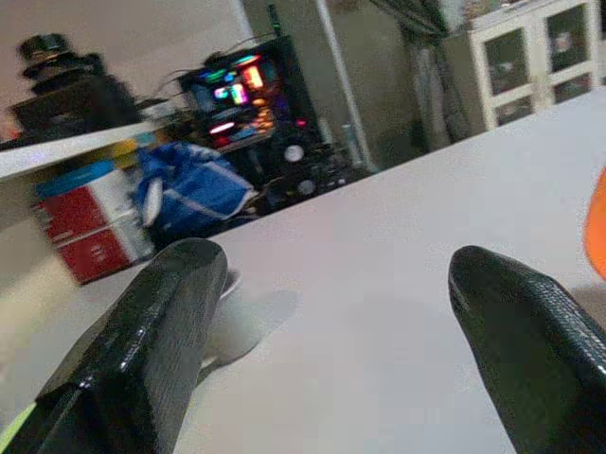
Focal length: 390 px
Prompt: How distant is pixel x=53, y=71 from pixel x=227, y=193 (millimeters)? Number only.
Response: 576

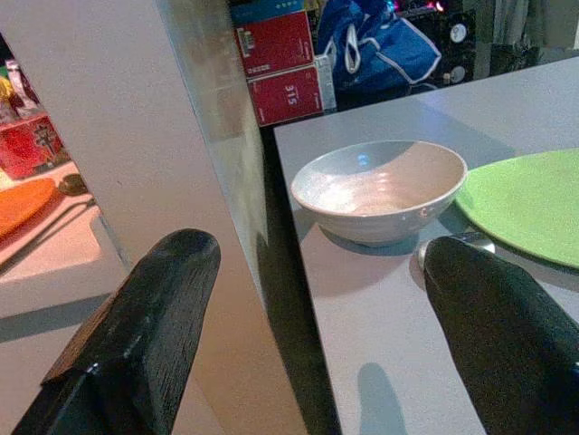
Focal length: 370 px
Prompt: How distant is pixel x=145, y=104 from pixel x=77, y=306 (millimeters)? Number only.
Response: 200

